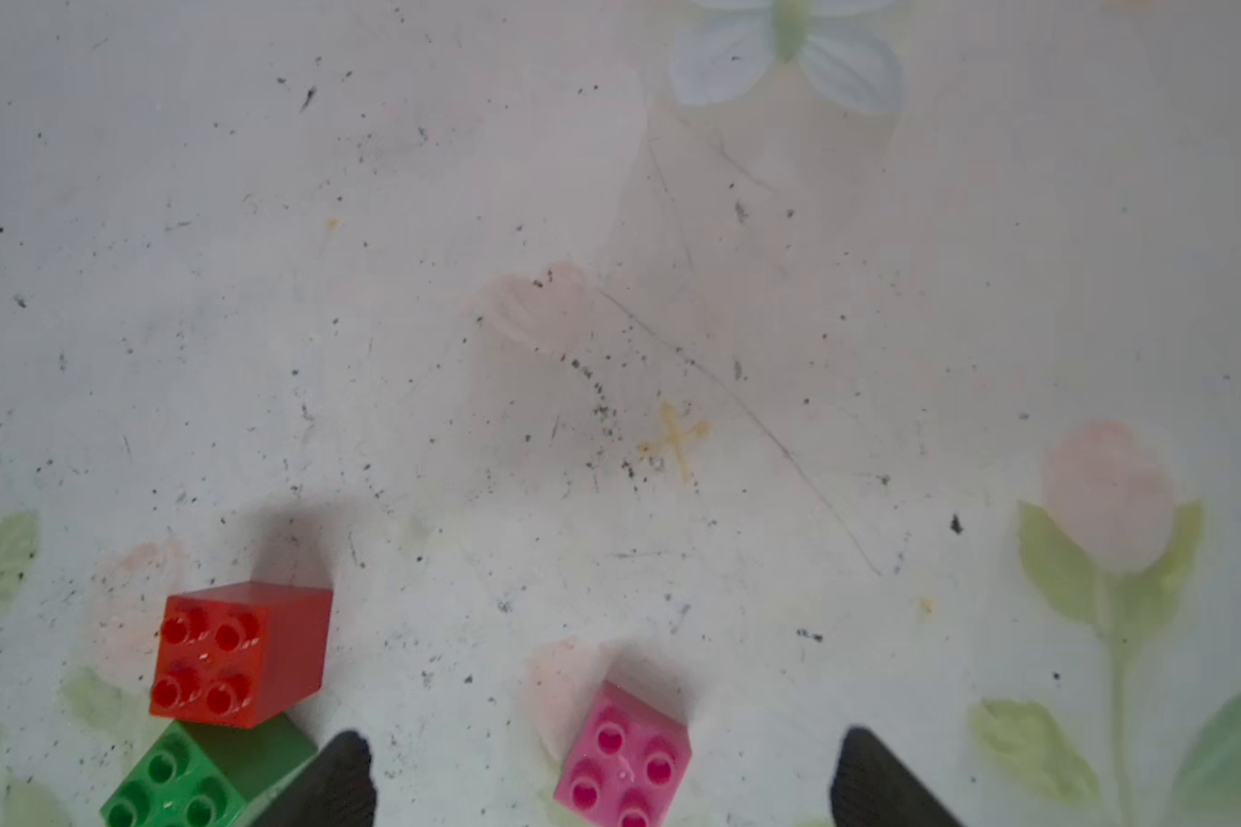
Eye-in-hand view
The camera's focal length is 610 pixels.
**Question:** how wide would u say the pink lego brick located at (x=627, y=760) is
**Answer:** Approximately 3.2 cm.

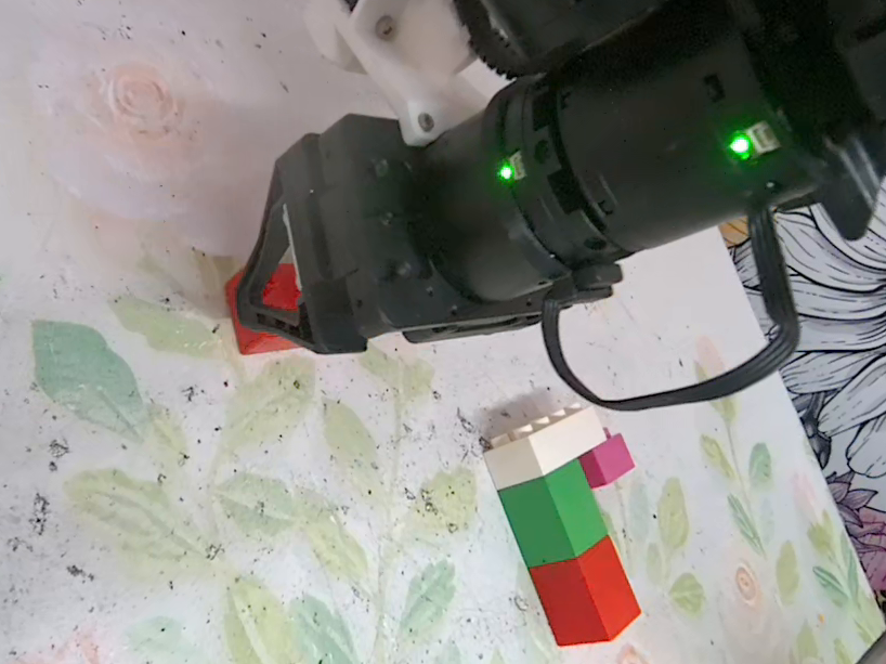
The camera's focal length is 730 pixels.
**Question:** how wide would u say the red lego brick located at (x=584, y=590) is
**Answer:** Approximately 4.3 cm.

